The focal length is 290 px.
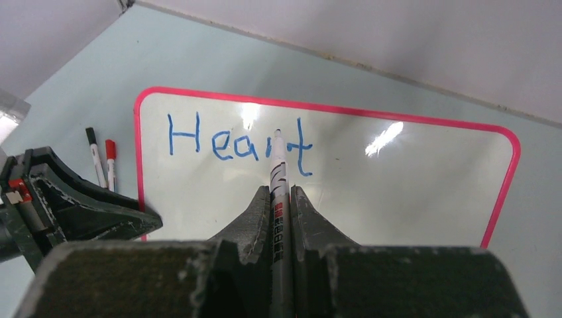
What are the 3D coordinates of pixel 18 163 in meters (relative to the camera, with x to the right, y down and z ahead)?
(-0.215, 0.003, 0.229)

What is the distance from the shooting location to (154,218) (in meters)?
0.294

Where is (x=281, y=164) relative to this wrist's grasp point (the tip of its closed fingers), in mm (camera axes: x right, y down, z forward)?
(-1, -15, 2)

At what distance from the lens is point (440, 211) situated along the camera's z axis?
26.8 centimetres

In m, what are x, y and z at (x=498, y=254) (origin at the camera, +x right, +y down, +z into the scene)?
(0.313, 0.138, 0.412)

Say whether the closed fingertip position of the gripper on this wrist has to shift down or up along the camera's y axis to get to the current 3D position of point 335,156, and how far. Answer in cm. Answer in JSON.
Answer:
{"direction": "up", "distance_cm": 2.1}

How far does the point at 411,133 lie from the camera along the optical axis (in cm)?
25.2

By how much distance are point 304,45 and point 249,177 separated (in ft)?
1.488

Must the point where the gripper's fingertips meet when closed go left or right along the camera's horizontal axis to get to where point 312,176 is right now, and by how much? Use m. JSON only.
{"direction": "right", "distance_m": 0.028}

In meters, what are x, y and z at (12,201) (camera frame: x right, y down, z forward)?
(-0.198, 0.030, 0.206)

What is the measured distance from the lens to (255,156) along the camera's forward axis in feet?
0.891

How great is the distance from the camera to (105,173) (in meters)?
0.465

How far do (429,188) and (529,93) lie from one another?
0.430 meters

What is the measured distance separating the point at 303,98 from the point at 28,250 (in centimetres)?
45.7

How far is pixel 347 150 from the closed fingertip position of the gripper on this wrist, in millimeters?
129

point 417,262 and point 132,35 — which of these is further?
point 132,35

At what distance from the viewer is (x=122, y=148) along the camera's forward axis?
1.620 feet

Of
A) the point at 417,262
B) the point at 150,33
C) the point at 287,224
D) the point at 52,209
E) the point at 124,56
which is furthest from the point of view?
the point at 150,33

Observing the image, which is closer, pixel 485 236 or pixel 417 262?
pixel 417 262

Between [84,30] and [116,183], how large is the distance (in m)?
0.463

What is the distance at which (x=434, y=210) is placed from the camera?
0.268 m

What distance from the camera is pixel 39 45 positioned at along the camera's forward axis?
603mm

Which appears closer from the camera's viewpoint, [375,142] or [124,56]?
[375,142]

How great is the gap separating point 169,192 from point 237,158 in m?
0.082

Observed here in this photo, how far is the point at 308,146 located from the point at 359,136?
47 millimetres

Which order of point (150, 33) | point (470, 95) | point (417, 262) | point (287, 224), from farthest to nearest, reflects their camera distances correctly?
point (150, 33)
point (470, 95)
point (287, 224)
point (417, 262)

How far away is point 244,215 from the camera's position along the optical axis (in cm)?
10.0
